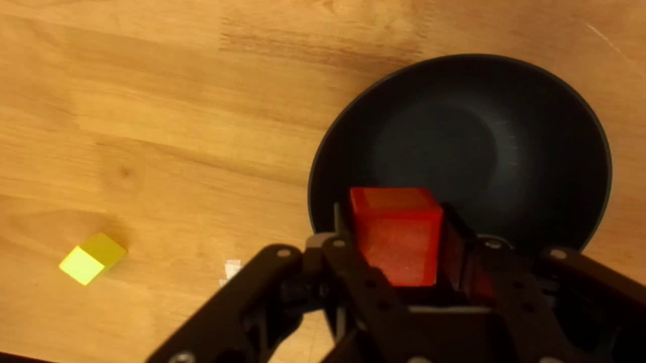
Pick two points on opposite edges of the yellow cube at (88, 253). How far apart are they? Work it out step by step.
Actual span ≈ 3.0 cm
Opposite edges: (80, 244), (103, 271)
Span in the image = √((103 − 80)² + (271 − 244)²) = 35 px
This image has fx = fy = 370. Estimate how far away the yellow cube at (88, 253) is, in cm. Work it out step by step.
Distance from the camera = focal length × actual span / span in the image = 370 × 3.0 / 35 = 31.7 cm
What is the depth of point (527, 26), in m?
0.232
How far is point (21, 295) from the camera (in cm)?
38.4
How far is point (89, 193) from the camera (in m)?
0.321
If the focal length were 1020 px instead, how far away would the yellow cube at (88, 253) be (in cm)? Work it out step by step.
Distance from the camera = focal length × actual span / span in the image = 1020 × 3.0 / 35 = 87.4 cm
